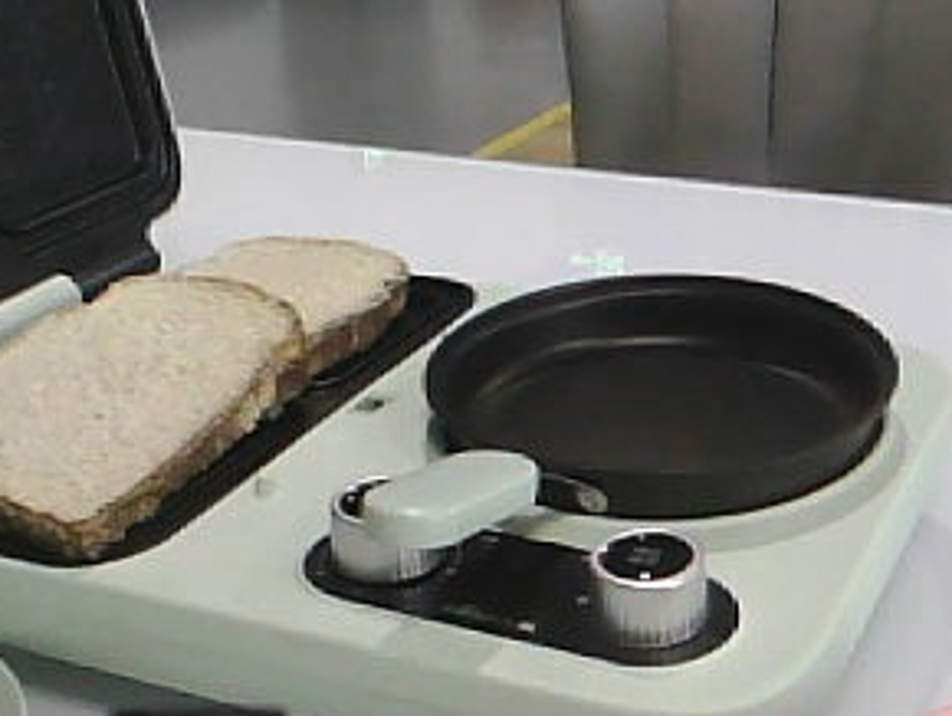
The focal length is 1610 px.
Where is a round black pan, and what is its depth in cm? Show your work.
Pixel: (684, 395)
Edges: (428, 397), (891, 397)
Apparent size = 891 - 428 = 463 px
Real size: about 15.7 cm
Depth = focal length * real size / apparent size = 1610 * 15.7 / 463 = 54.6 cm
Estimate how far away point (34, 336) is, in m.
0.583
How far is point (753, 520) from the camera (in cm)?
49.2
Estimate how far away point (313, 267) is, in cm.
66.7
